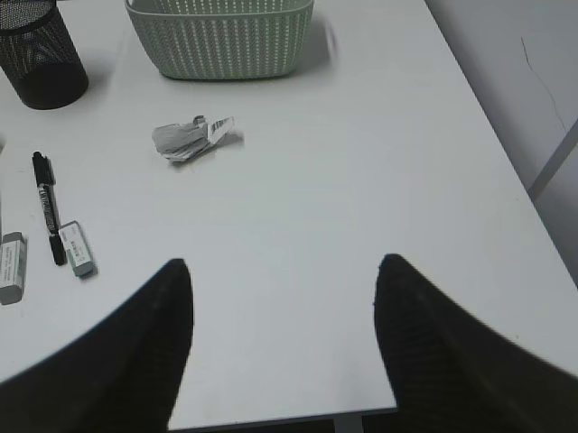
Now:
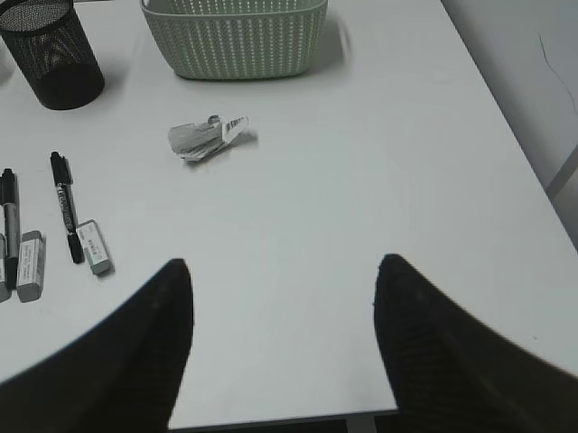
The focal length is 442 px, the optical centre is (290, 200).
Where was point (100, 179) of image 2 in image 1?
[83, 179]
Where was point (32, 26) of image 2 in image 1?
[14, 24]
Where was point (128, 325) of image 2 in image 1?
on the gripper
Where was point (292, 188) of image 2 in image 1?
[278, 189]
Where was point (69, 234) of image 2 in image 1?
[52, 235]
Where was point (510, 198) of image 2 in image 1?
[493, 199]
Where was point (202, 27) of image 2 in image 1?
[188, 27]
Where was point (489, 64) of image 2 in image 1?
[472, 66]
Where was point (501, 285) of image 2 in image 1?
[485, 284]
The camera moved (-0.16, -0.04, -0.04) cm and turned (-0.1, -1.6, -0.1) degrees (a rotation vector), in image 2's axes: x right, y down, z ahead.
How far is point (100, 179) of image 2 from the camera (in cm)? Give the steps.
Same point in image 1: (83, 179)
Lens distortion: small
Without the rotation = (83, 179) rotated by (0.1, 1.6, 0.1) degrees = (98, 178)
Shift in x = 98 − 100 = -2 px, too small to triangulate
Estimated depth ≈ 42.1 cm
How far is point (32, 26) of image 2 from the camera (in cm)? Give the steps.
Same point in image 1: (14, 24)
Lens distortion: small
Without the rotation = (14, 24) rotated by (0.1, 1.6, 0.1) degrees = (31, 26)
Shift in x = 31 − 32 = -1 px, too small to triangulate
Estimated depth ≈ 41.1 cm
